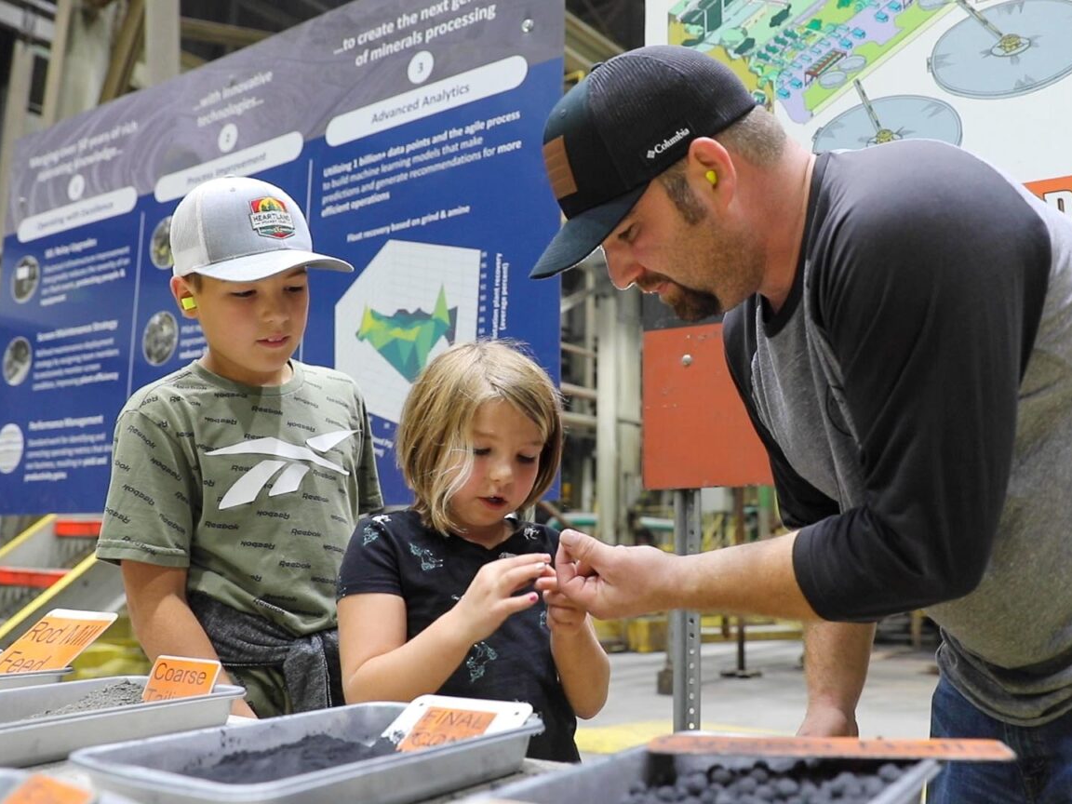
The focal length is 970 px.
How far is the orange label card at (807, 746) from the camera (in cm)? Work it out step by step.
Edge pixels: (648, 744), (1013, 750)
Physical span ≈ 24.2 cm
Span in pixels = √((1013 − 648)² + (750 − 744)²) = 365 px
Distance from the camera = focal length × physical span / span in pixels = 970 × 24.2 / 365 = 64.3 cm
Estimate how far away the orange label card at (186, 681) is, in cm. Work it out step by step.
Edge pixels: (147, 678), (221, 670)
Physical span ≈ 7.3 cm
Span in pixels = √((221 − 147)² + (678 − 670)²) = 74 px
Distance from the camera = focal length × physical span / span in pixels = 970 × 7.3 / 74 = 95.7 cm
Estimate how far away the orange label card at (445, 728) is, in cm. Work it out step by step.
Edge pixels: (395, 742), (492, 722)
Physical span ≈ 7.9 cm
Span in pixels = √((492 − 395)² + (742 − 722)²) = 99 px
Distance from the camera = focal length × physical span / span in pixels = 970 × 7.9 / 99 = 77.4 cm
